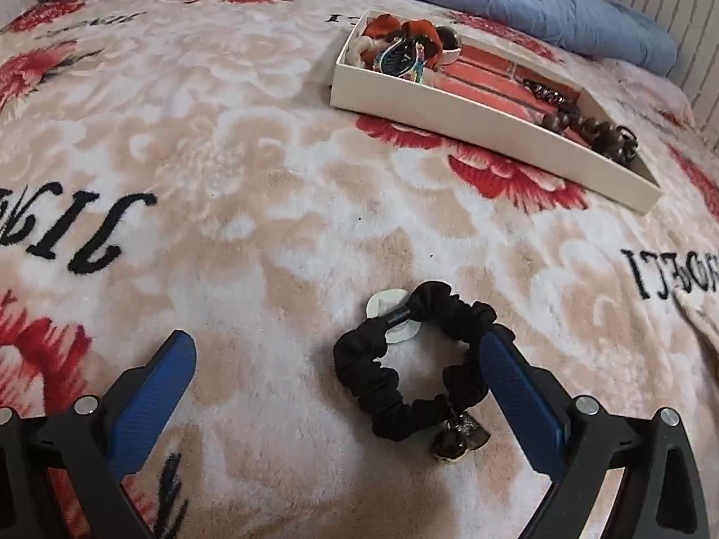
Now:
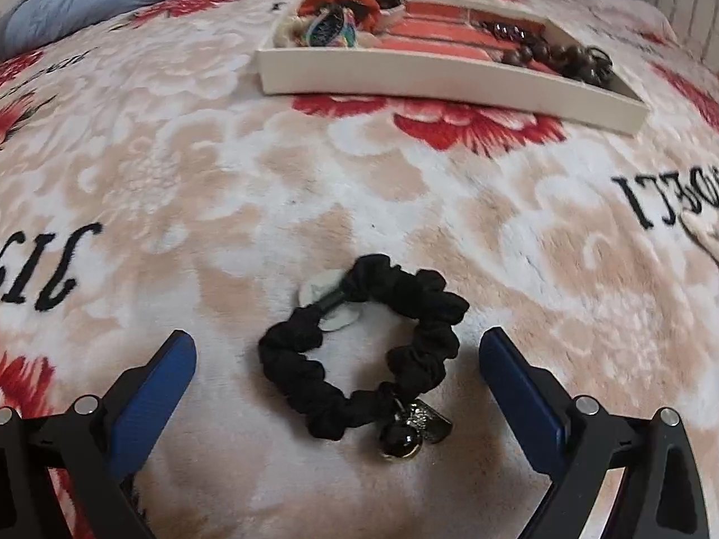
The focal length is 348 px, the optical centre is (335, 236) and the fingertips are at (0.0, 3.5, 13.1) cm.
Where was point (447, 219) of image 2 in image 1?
[490, 261]
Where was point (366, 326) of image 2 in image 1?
[420, 343]
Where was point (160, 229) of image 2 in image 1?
[222, 217]
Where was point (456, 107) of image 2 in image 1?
[501, 160]
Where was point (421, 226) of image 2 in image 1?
[470, 263]
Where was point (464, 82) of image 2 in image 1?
[512, 139]
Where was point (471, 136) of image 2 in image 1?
[513, 190]
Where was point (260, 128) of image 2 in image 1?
[325, 139]
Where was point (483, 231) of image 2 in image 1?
[517, 277]
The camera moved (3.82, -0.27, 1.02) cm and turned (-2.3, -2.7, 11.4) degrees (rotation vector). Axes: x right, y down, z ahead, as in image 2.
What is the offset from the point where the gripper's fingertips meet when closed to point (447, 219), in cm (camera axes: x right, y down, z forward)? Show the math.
In image 1: (490, 261)
Lens distortion: too large to triangulate
Estimated depth ~ 15.6 cm
Right of the camera ~ 5.2 cm
Down from the camera ~ -0.8 cm
Offset = (right, down, depth) - fingertips = (5.2, -0.8, 15.6) - (0.0, 3.5, 13.1) = (5.2, -4.3, 2.5) cm
Between the fingers? no
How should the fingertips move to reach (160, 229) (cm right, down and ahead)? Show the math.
In image 1: (222, 217)
Lens distortion: too large to triangulate
Estimated depth ~ 15.6 cm
Right of the camera ~ -8.6 cm
Down from the camera ~ -0.3 cm
Offset = (right, down, depth) - fingertips = (-8.6, -0.3, 15.6) - (0.0, 3.5, 13.1) = (-8.6, -3.8, 2.5) cm
Between the fingers? no
